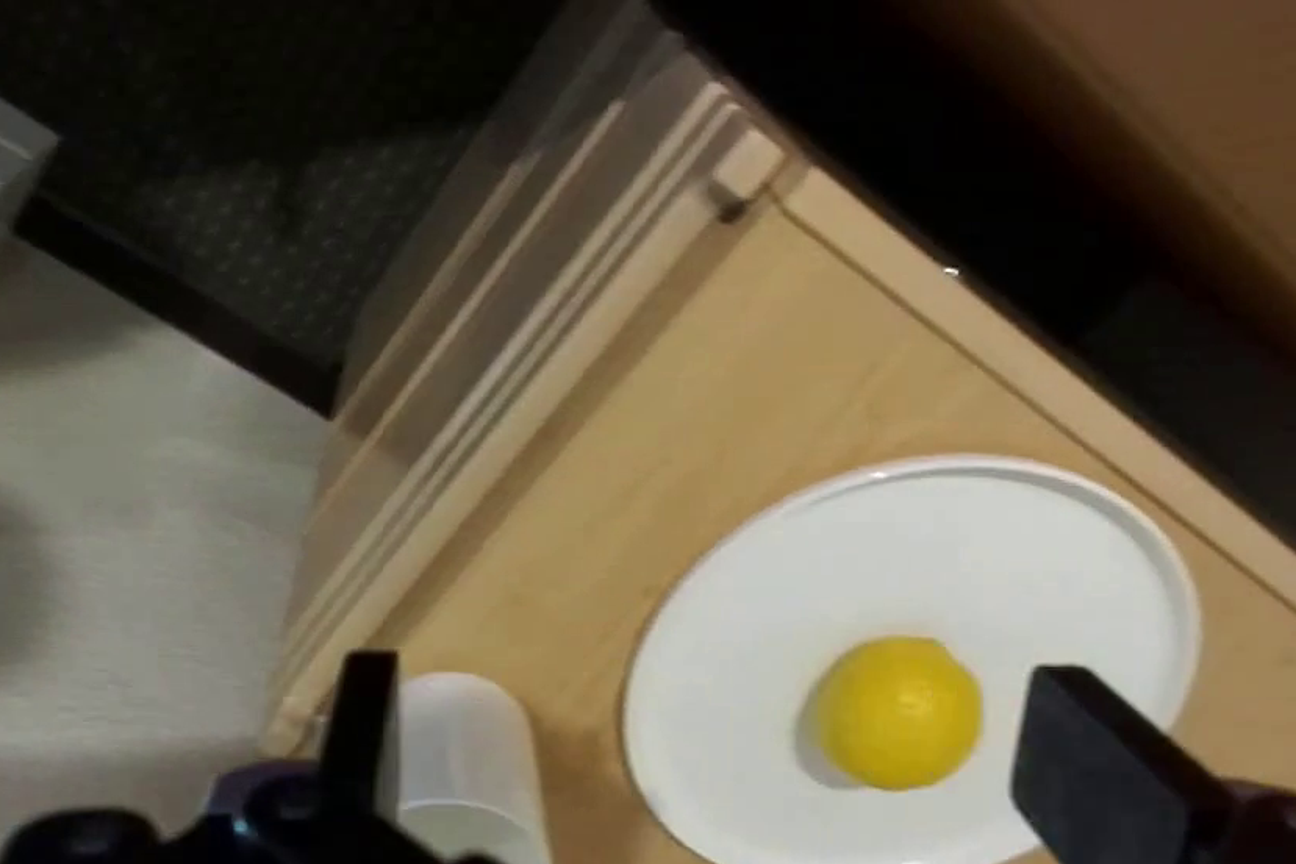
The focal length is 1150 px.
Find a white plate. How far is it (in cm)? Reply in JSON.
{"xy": [984, 553], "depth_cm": 51.6}
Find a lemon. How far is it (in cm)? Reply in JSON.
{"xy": [901, 694], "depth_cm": 50.8}
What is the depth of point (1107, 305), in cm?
108.9
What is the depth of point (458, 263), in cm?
81.4
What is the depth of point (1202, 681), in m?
0.57
